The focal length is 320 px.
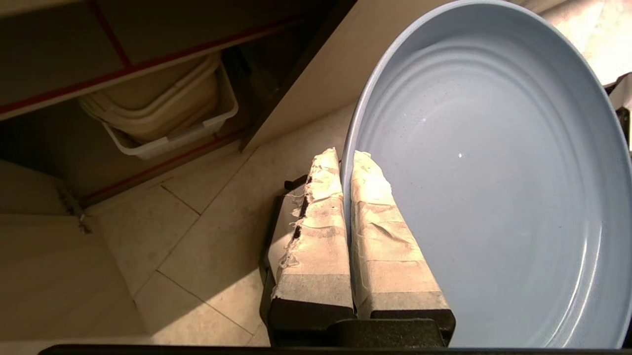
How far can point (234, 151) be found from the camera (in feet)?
2.792

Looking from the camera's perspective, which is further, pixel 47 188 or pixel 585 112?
pixel 47 188

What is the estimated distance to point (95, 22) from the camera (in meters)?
0.403

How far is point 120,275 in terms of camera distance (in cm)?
74.3

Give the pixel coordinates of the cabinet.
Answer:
[74,54]

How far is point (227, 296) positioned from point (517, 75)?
2.833 feet

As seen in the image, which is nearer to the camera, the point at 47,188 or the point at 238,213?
the point at 47,188

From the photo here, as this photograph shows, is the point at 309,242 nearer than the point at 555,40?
Yes

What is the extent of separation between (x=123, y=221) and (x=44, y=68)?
0.453m

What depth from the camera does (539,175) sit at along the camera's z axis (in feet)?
0.605

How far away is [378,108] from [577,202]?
0.143 metres

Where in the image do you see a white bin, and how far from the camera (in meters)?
(168, 124), 0.615 meters

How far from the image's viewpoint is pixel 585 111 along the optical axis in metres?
0.179

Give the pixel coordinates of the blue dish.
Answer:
(493, 187)

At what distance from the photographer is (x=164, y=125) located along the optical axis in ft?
1.990

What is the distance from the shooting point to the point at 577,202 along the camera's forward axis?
0.188m

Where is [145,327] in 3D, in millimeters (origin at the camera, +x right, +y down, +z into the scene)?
(-416, 356, 772)

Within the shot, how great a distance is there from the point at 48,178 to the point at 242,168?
413 mm

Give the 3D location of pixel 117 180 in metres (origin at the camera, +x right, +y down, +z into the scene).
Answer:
(-0.452, -0.001, 0.721)

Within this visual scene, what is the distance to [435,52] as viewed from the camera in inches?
6.05
